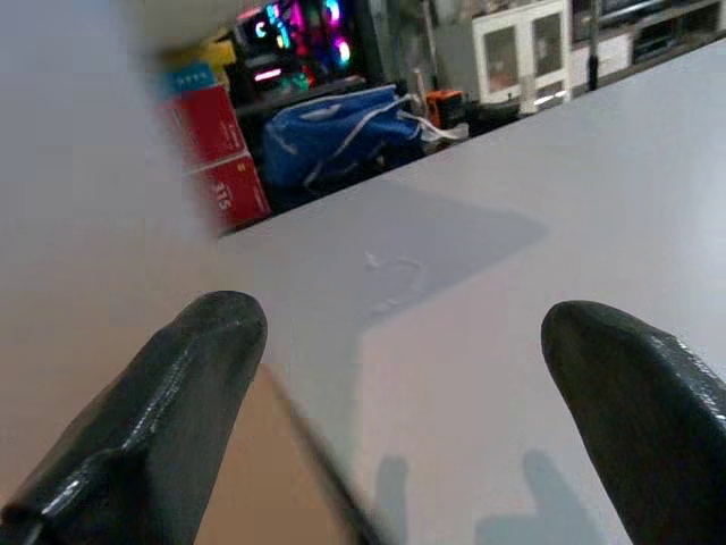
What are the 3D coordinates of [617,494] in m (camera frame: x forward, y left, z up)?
(0.080, -0.044, -0.039)

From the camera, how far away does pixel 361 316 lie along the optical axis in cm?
39.5

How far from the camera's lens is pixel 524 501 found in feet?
0.710

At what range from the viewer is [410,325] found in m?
0.366

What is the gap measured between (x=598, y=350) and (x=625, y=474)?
2.1 centimetres

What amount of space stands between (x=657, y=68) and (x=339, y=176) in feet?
2.420

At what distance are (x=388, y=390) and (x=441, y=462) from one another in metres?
0.070

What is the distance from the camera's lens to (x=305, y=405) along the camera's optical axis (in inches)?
12.51

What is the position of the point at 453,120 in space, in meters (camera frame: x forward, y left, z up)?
(0.936, -0.175, 0.305)

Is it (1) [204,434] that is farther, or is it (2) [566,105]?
(2) [566,105]

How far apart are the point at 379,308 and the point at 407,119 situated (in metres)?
0.587

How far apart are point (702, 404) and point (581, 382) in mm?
31

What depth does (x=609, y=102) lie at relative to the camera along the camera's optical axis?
859 millimetres

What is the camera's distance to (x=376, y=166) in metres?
0.886

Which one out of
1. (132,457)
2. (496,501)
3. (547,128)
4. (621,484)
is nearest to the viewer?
(132,457)

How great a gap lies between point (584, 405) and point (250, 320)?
0.228 feet

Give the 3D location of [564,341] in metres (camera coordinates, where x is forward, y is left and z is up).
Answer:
(0.097, -0.042, -0.015)

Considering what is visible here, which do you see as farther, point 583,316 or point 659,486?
point 583,316

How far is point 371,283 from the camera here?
44.2cm

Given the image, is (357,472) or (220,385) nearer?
(220,385)

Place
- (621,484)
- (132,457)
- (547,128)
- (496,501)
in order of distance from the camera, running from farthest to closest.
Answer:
(547,128), (496,501), (621,484), (132,457)

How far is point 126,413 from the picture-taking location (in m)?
0.061

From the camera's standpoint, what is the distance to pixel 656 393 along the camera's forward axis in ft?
0.222
